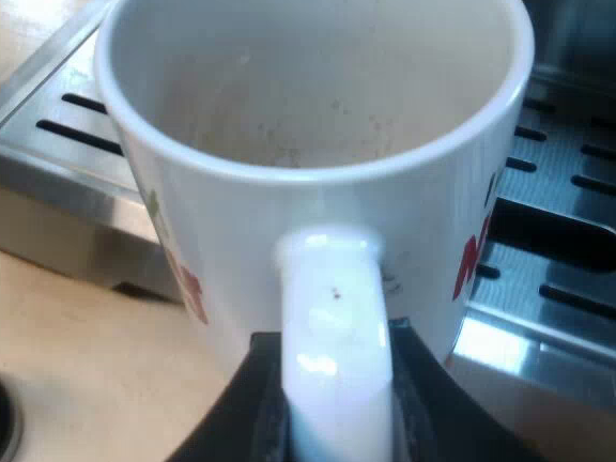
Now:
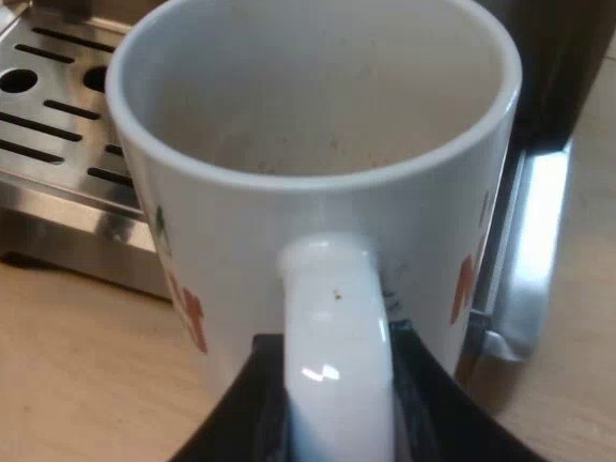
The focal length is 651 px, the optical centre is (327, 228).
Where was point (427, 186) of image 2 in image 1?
moved
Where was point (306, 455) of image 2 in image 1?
moved
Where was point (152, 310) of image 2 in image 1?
hidden
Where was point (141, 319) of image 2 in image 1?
hidden
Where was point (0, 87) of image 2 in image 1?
hidden
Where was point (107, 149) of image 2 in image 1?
hidden
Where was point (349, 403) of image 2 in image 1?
moved
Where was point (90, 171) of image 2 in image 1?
hidden
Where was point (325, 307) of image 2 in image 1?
moved
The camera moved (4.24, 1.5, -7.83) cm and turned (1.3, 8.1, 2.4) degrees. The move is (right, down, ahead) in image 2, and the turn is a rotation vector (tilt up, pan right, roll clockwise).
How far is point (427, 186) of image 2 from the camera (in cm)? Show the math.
Same point in image 1: it moved, so can't triangulate
Estimated depth: about 11.8 cm
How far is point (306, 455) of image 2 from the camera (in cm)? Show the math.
Same point in image 1: it moved, so can't triangulate
Estimated depth: about 9.0 cm
